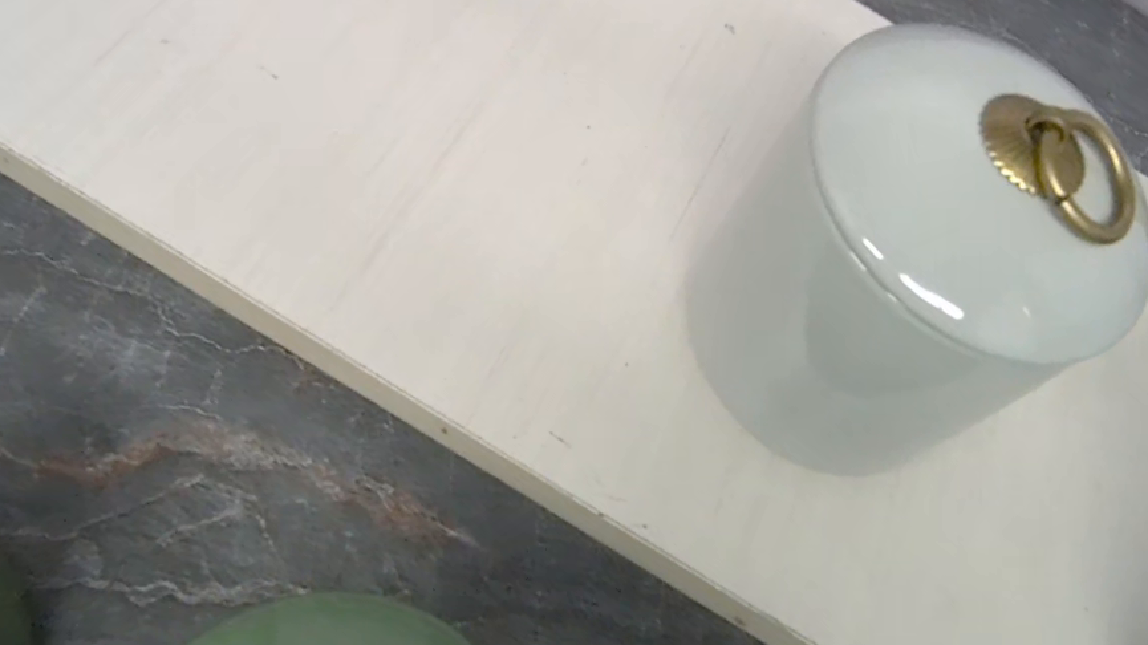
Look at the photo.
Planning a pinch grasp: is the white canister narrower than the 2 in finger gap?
No.
